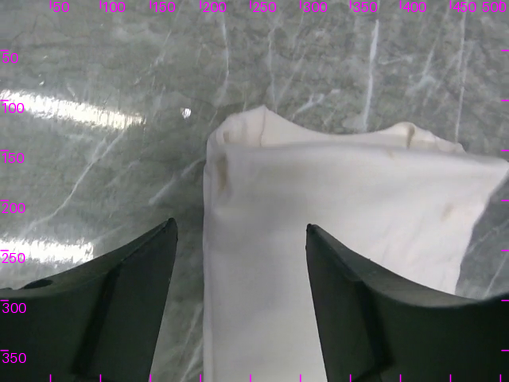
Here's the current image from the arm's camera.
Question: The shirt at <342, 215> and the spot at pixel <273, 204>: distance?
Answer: Just about 5.6cm.

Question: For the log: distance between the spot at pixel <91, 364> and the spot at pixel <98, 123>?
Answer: Around 15.7cm, point to point.

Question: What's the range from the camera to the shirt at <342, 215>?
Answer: Approximately 23.8cm.

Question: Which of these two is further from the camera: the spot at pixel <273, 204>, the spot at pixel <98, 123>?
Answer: The spot at pixel <273, 204>, by depth.

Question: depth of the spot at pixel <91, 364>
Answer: The depth is 7.5cm.

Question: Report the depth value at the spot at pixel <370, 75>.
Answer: It's roughly 25.5cm from the lens.

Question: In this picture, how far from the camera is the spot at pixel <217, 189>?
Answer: Looks like 21.7cm.

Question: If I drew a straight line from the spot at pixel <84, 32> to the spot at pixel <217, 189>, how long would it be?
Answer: Close to 12.5cm.

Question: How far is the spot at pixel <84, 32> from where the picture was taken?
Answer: About 18.3cm from the camera.

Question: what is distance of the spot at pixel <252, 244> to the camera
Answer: It's about 22.8cm away.

